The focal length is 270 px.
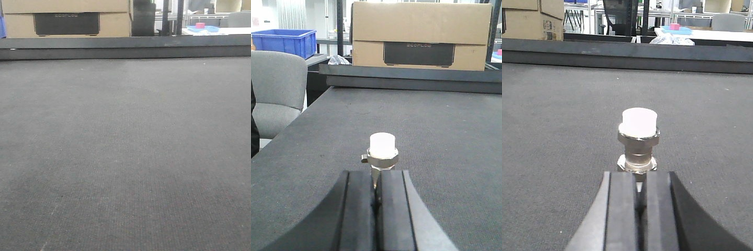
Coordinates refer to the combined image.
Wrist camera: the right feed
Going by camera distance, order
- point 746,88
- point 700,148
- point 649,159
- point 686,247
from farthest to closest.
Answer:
point 746,88, point 700,148, point 649,159, point 686,247

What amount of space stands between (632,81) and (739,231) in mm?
554

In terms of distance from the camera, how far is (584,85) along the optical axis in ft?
2.446

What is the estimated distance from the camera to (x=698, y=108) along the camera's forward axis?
24.51 inches

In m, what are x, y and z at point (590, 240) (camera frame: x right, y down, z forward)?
(-0.010, 0.032, 0.078)

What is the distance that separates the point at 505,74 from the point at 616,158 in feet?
1.743

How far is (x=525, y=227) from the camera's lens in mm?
301

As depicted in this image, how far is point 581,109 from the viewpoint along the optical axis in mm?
594

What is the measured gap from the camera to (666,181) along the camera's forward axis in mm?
101

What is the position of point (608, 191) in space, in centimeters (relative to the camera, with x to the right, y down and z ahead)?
(-0.7, 2.3, 9.7)

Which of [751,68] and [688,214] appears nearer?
[688,214]

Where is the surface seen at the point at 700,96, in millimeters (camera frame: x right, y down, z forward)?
(187, -74, 696)

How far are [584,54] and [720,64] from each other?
45.7 cm

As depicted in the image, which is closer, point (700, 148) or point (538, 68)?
point (700, 148)

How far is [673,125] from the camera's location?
1.764ft

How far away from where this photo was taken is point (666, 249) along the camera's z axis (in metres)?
0.074

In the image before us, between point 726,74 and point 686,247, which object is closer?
point 686,247

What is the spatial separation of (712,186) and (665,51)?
624mm

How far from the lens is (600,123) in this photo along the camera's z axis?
535 mm

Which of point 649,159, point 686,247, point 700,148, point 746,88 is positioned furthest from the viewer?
point 746,88

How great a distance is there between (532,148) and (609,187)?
37.5 cm

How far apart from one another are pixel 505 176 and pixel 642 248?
0.349 m

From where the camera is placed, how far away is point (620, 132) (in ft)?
1.022
